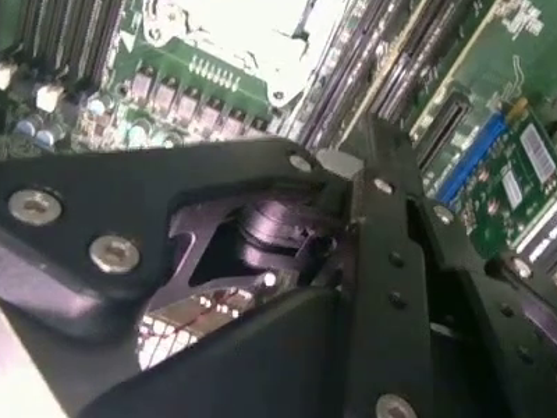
(1) Of the point at column 348, row 81 and the point at column 280, row 269, which sits deeper in the scene?
Solution: the point at column 348, row 81
(2) How far back from the lens is the point at column 475, row 318?
Solution: 9.2 cm
(3) Let me know the depth of the point at column 323, row 215.
Solution: 11.9 cm
(4) Looking at this photo, what's the depth of the point at column 435, row 135?
Solution: 23.0 cm
